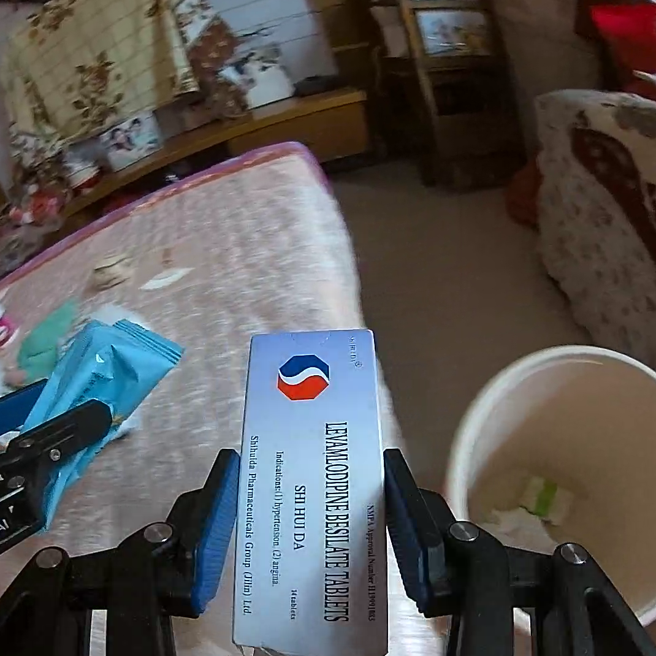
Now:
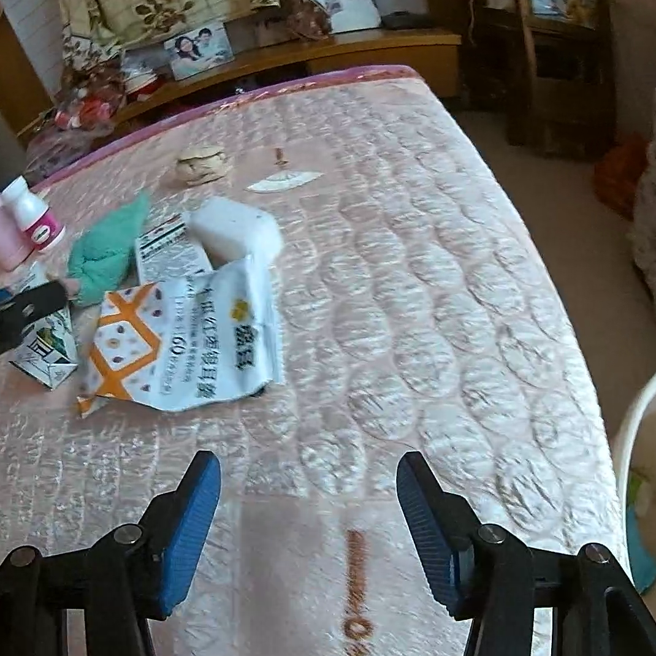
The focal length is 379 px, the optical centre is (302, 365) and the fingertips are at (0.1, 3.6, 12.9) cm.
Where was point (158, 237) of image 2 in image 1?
[71, 338]
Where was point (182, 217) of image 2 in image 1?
[87, 321]
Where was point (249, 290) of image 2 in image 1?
[111, 375]
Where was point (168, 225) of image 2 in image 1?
[79, 327]
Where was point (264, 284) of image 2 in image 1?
[123, 369]
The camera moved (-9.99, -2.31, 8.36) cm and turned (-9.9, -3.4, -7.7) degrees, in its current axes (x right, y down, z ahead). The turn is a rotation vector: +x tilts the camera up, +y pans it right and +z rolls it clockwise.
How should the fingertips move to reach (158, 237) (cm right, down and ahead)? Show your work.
In image 1: (71, 338)
Lens distortion: too large to triangulate
Depth ~ 26.5 cm
Right of the camera ~ -11.1 cm
Down from the camera ~ -9.8 cm
From the fingertips = (right, down, depth) - fingertips = (-11.1, -9.8, 26.5) - (0.1, 3.6, 12.9) = (-11.2, -13.4, 13.6) cm
Between the fingers? no
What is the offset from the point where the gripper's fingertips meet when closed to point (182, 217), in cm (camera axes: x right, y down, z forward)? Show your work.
In image 1: (87, 321)
Lens distortion: too large to triangulate
Depth ~ 27.2 cm
Right of the camera ~ -9.5 cm
Down from the camera ~ -11.7 cm
From the fingertips = (right, down, depth) - fingertips = (-9.5, -11.7, 27.2) - (0.1, 3.6, 12.9) = (-9.6, -15.3, 14.3) cm
Between the fingers? no
